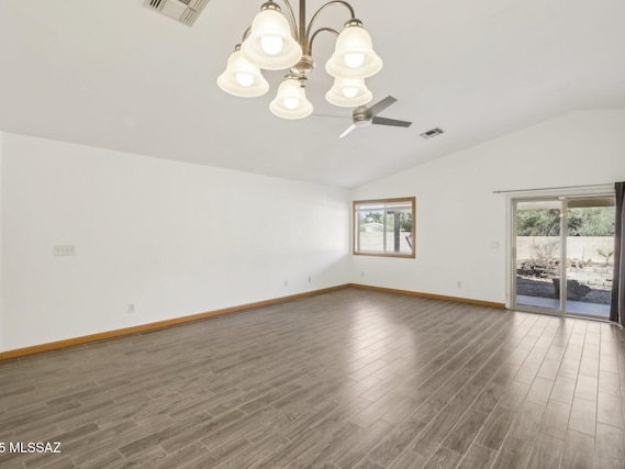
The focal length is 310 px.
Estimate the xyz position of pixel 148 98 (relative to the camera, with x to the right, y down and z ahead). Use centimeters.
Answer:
(-172, -143, 328)

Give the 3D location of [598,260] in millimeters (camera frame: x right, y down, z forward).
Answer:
(4732, 436, 5080)

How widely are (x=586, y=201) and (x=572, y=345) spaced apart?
8.67 feet

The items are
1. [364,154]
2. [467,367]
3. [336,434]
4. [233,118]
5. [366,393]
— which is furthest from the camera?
[364,154]

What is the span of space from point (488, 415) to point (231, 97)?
3.89m

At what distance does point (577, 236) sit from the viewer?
17.2 ft

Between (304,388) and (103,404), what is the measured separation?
5.62ft

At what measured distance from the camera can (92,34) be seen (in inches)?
94.7

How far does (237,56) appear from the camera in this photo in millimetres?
1837

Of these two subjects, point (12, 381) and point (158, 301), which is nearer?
point (12, 381)

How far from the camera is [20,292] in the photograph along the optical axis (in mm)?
3642

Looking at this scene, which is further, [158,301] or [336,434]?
[158,301]

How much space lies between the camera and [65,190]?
155 inches

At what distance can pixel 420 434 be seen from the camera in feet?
7.30

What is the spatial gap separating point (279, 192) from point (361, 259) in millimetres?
2986

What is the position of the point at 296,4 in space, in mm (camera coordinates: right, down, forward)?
(-128, -1804, 2441)

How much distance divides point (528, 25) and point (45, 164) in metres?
5.43

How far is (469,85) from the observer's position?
3770 millimetres

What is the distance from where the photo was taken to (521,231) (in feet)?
18.9

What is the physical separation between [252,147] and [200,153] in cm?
79

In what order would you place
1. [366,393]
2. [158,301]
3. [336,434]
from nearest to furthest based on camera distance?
[336,434] → [366,393] → [158,301]

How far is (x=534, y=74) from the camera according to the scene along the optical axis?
3.70 m
